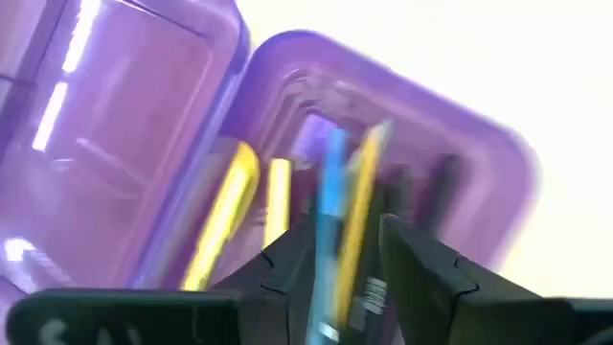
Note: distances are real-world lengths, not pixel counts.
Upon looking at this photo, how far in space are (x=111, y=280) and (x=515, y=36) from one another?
0.275m

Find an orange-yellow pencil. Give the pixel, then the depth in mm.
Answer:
(362,193), 158 mm

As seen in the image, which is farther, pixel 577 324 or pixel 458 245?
pixel 458 245

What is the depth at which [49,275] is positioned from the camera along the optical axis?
191 millimetres

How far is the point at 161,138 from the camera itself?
0.601ft

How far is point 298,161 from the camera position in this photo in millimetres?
180

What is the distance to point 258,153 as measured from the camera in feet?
0.593

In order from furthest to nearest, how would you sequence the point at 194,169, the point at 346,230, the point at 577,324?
the point at 194,169 > the point at 346,230 > the point at 577,324

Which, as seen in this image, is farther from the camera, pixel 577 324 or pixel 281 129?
pixel 281 129

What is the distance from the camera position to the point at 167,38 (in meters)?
0.181

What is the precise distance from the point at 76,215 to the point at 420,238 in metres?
0.203

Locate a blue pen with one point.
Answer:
(331, 186)

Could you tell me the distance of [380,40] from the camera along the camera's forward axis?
0.175 metres

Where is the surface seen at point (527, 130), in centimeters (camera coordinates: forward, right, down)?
(17.3, 12.3, -2.5)

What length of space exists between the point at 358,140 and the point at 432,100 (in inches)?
1.86

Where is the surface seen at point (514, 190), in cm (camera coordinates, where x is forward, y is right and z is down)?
(17.5, 11.7, 0.8)

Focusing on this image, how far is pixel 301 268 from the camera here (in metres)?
0.071

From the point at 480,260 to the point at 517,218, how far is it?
0.105ft

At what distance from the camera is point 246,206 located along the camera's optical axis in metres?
0.177
